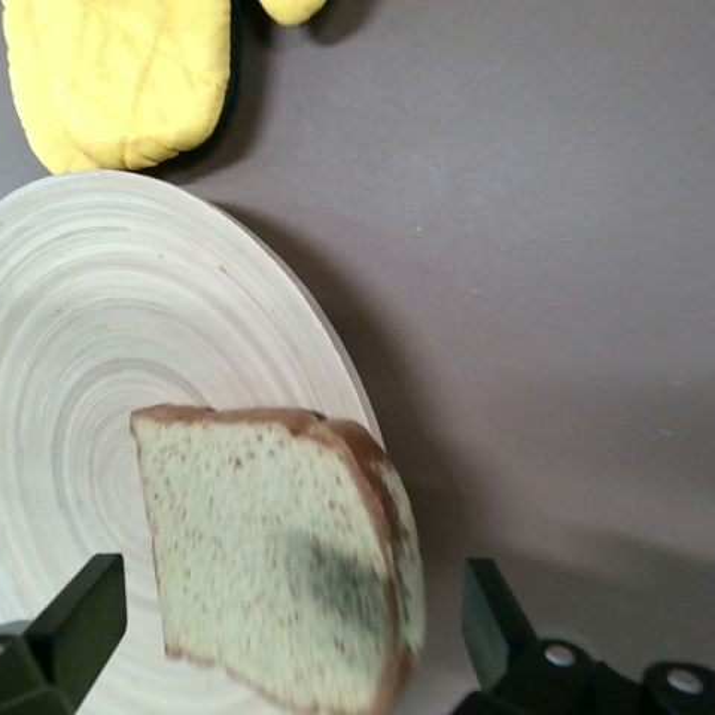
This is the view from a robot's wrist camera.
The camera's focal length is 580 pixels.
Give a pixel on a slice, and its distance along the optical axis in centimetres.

<282, 553>, 20.3 centimeters

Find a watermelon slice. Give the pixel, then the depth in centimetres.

not in frame

